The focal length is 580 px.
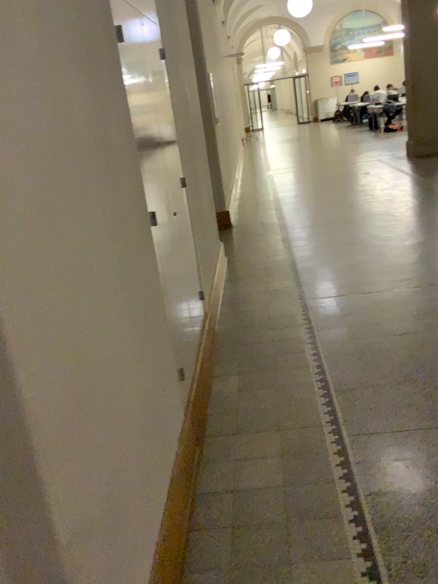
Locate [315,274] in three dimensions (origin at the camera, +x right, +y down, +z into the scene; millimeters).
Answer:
(791, -141, 4731)

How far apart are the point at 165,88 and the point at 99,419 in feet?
6.30

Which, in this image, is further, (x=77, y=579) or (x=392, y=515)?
(x=392, y=515)

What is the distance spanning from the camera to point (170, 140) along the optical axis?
2737 mm

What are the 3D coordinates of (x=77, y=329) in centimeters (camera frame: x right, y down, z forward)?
(-33, 9, 138)

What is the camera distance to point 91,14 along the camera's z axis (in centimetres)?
183

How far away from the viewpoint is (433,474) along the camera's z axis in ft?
7.46

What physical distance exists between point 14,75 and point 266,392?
2267 mm

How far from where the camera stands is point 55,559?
1160 millimetres

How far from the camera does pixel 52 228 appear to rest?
4.14 feet

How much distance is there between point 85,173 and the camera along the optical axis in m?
1.56

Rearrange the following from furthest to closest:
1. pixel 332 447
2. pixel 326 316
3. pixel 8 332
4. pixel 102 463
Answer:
pixel 326 316 > pixel 332 447 > pixel 102 463 > pixel 8 332

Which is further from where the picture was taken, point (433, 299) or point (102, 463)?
point (433, 299)

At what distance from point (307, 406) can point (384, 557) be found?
39.7 inches

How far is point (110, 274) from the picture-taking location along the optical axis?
1710 millimetres

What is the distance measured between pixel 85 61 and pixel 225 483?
5.49 ft

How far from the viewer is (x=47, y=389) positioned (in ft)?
3.78

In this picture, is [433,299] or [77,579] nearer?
[77,579]

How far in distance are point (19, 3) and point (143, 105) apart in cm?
151

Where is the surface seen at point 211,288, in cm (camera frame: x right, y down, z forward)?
(-5, -2, 378)

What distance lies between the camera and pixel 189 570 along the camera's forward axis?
6.54 feet

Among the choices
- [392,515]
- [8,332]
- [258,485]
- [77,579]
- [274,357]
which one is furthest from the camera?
[274,357]

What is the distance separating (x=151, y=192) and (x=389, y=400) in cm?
150
